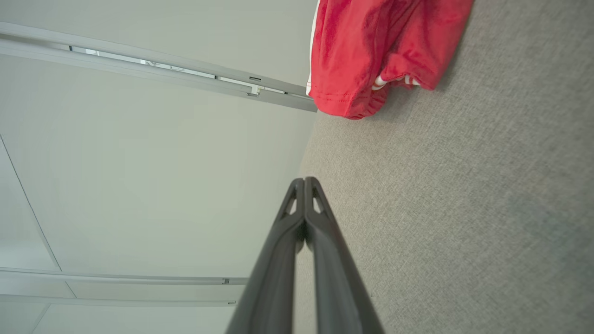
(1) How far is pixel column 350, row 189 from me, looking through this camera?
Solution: 0.259 metres
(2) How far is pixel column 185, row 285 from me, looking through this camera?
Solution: 1.176 metres
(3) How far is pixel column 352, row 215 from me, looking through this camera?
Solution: 0.248 metres
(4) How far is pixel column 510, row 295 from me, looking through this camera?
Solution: 0.112 metres
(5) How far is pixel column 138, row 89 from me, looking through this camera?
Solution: 0.677 metres
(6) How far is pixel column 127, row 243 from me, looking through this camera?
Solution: 0.997 metres
